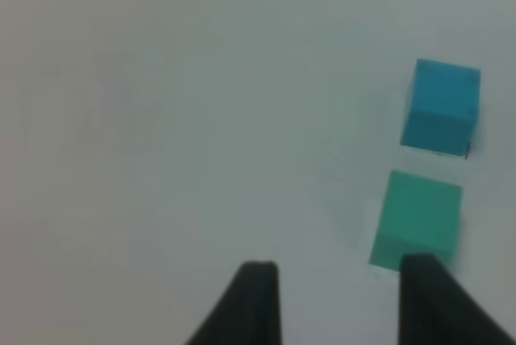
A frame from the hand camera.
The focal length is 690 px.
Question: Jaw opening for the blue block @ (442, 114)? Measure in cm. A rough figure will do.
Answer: Approximately 4 cm

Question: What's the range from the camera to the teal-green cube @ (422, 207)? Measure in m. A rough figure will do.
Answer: Approximately 0.36 m

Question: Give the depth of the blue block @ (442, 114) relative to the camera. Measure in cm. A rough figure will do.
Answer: Approximately 40 cm

